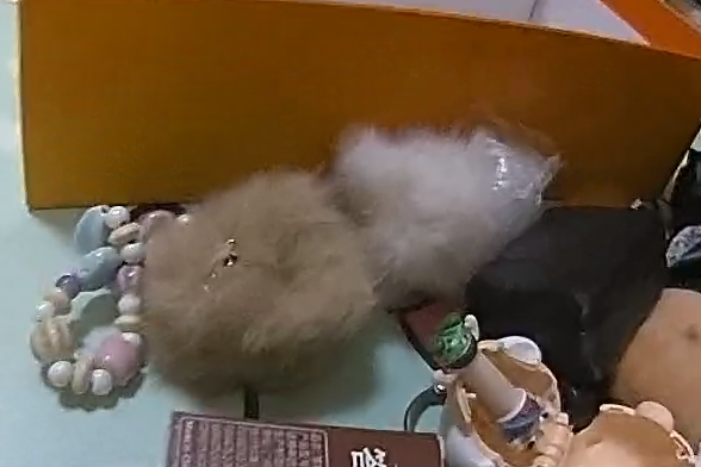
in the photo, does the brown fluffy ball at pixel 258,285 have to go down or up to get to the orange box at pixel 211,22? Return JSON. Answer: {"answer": "up"}
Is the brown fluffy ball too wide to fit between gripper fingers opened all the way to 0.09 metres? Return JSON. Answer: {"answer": false}
